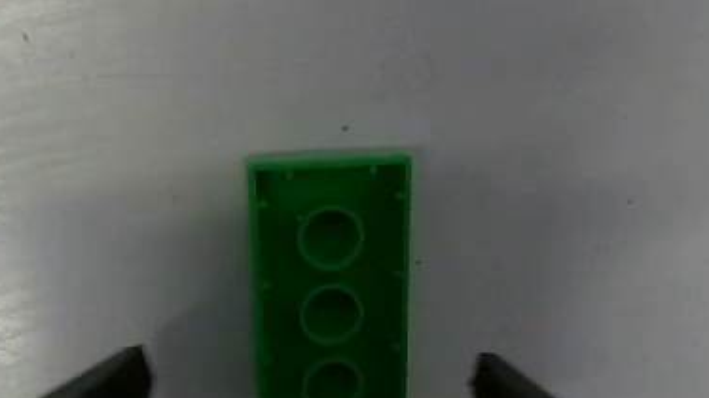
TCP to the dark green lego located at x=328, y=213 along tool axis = 2.0 centimetres
